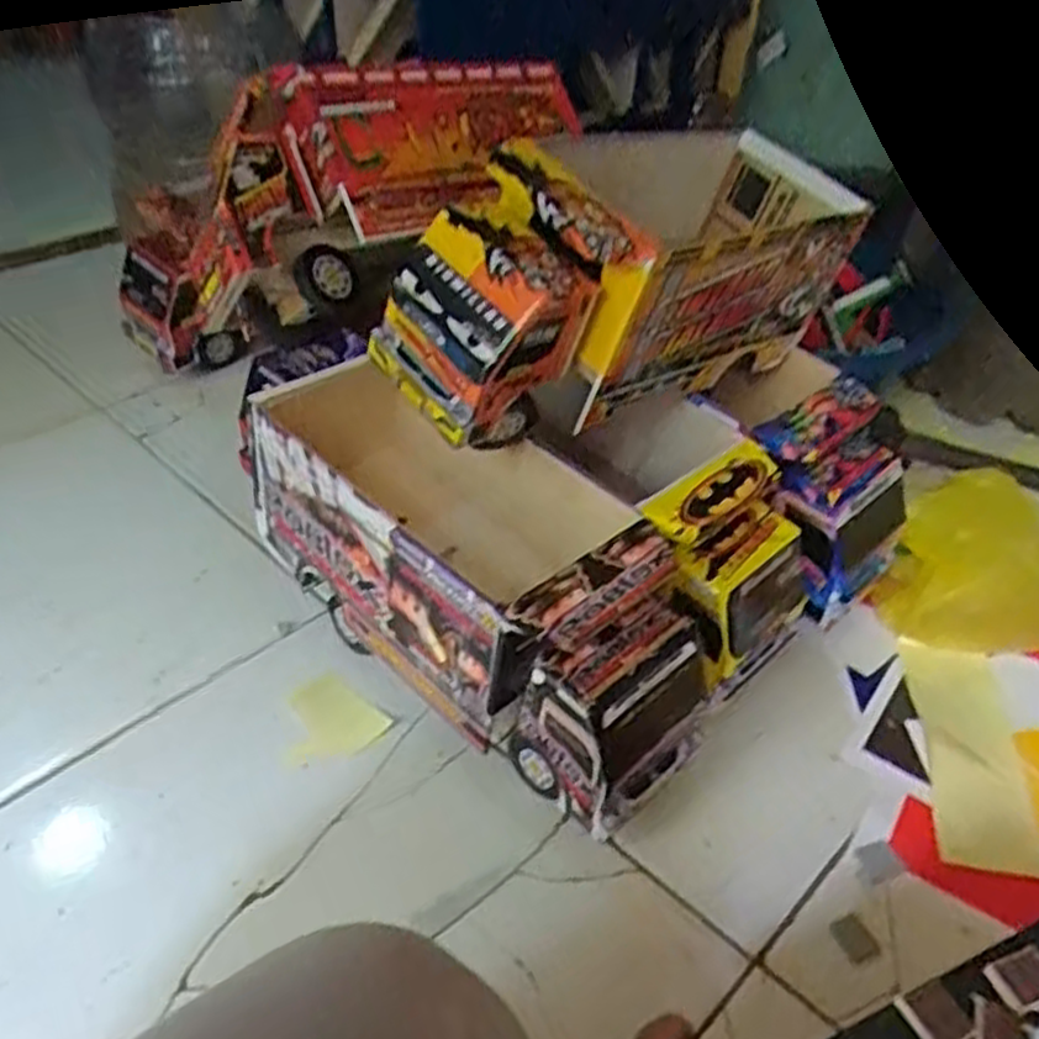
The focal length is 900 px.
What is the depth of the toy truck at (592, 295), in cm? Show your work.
Edges: (388, 292), (843, 266)
True size ≈ 31.2 cm
Size in the image = sqrt((843 - 388)^2 + (292 - 266)^2) = 456 px
Distance from the camera = focal length * true size / size in the image = 900 * 31.2 / 456 = 61.6 cm
